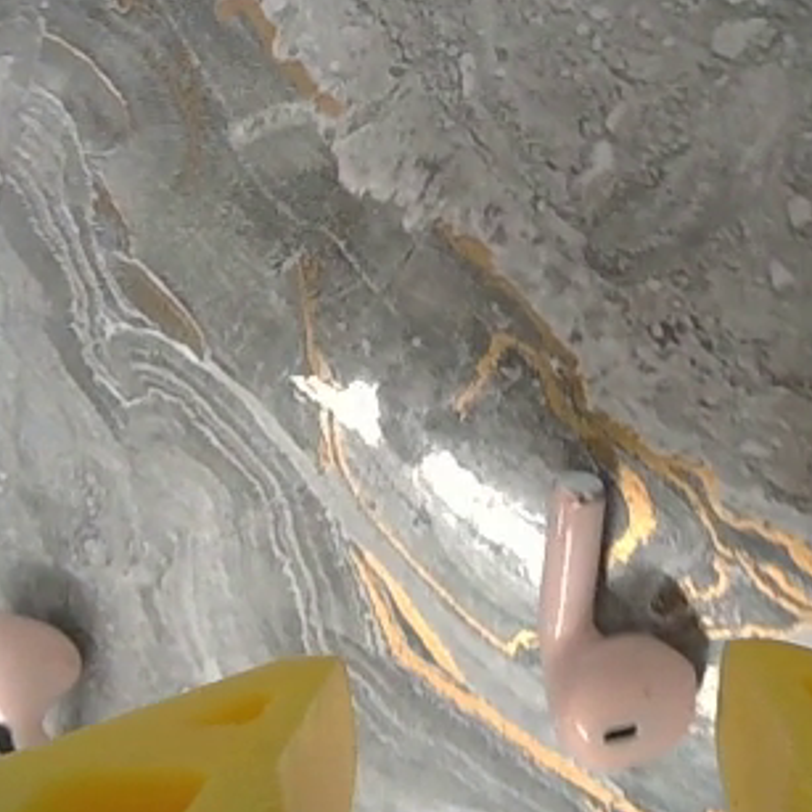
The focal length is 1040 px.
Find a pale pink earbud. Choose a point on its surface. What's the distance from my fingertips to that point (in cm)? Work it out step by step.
Where the fingertips would meet: at (533, 693), depth ≈ 9.3 cm
Pale pink earbud: at (620, 691), depth ≈ 11.5 cm
Forward = object depth - fingertip depth = 11.5 - 9.3 = 2.2 cm
Right of the fingertips ≈ 1.0 cm
Down from the fingertips ≈ 0.8 cm
Total distance = √(forward² + right² + down²) = √(2.2² + 1.0² + 0.8²) = 2.5 cm
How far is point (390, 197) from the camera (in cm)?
11.7
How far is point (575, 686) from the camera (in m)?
0.116
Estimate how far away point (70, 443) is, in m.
0.141
